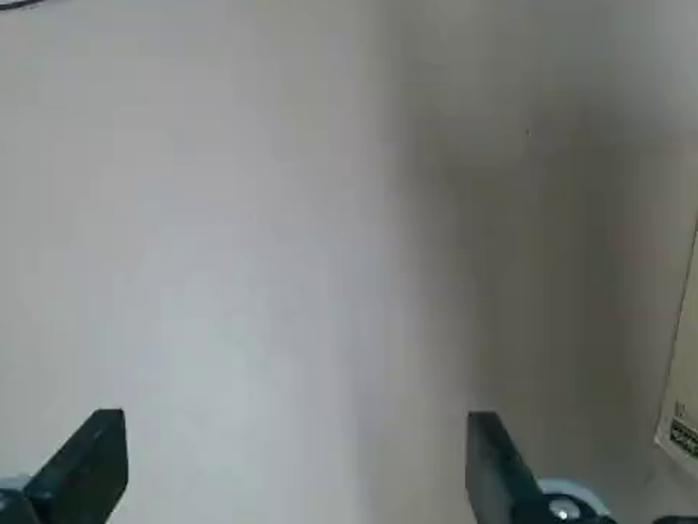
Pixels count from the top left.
<question>The surface at (634, 242): less than 30 cm from camera?
[A] No [B] Yes</question>
<answer>A</answer>
<question>quick q: the surface at (48, 170) under 110 cm from the cam?
[A] Yes [B] No</question>
<answer>A</answer>
<question>Estimate the camera's range to the surface at (240, 405).
[A] 62.4 cm [B] 314.4 cm [C] 107.0 cm [D] 183.4 cm</question>
<answer>A</answer>
<question>depth from camera for the surface at (543, 323)
[A] 62.1 cm [B] 98.4 cm [C] 39.2 cm [D] 156.0 cm</question>
<answer>A</answer>
<question>Camera-to-surface at (15, 317) range?
[A] 87.4 cm [B] 60.9 cm [C] 125.3 cm</question>
<answer>B</answer>
